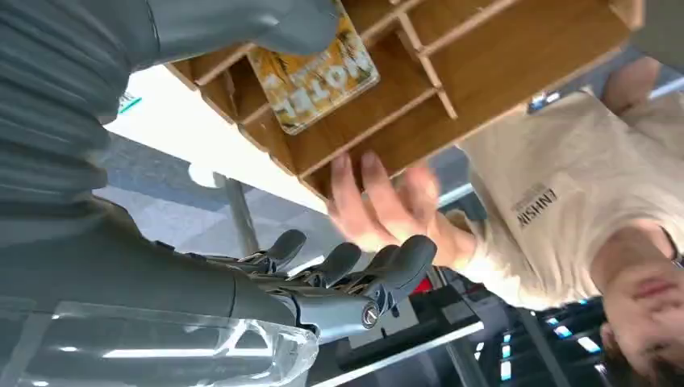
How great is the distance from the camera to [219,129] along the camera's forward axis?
33.0 centimetres

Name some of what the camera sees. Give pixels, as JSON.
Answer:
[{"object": "card", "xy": [310, 74]}]

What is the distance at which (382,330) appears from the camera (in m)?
0.936
